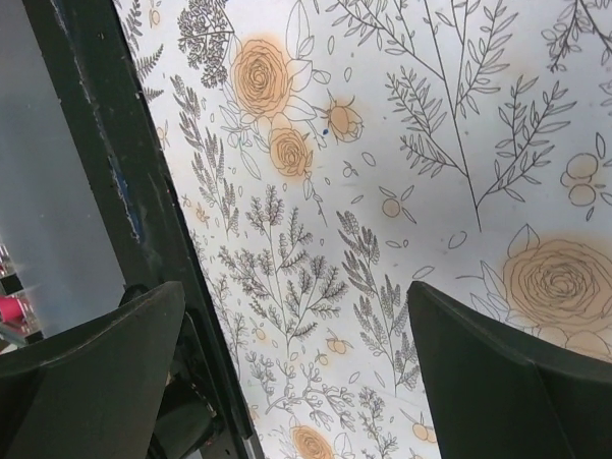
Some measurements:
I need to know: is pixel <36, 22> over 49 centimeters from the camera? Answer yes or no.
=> No.
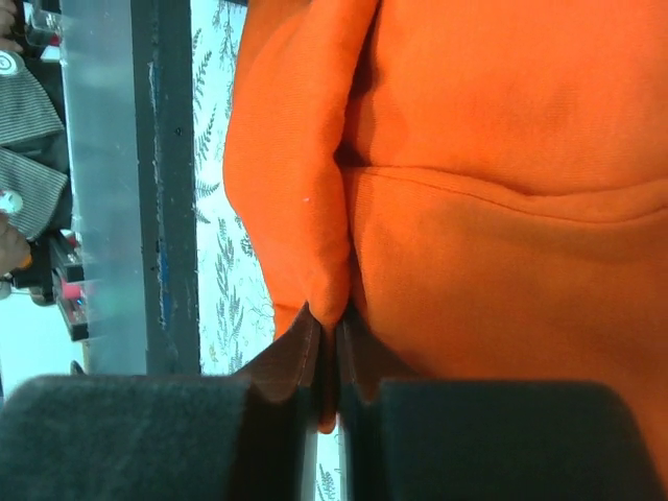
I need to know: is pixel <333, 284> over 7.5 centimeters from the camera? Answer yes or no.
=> Yes.
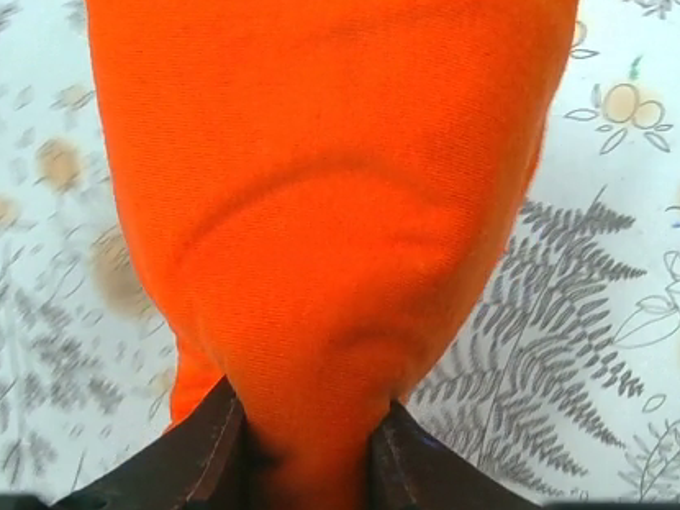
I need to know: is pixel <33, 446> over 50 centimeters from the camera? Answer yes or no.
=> No.
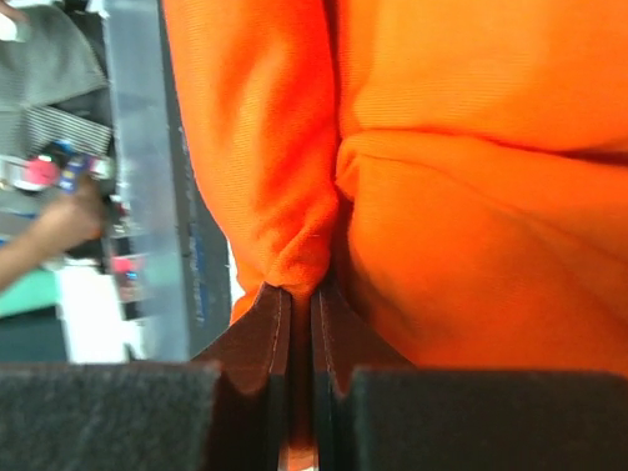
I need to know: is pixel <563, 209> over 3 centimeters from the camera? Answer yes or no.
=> Yes.
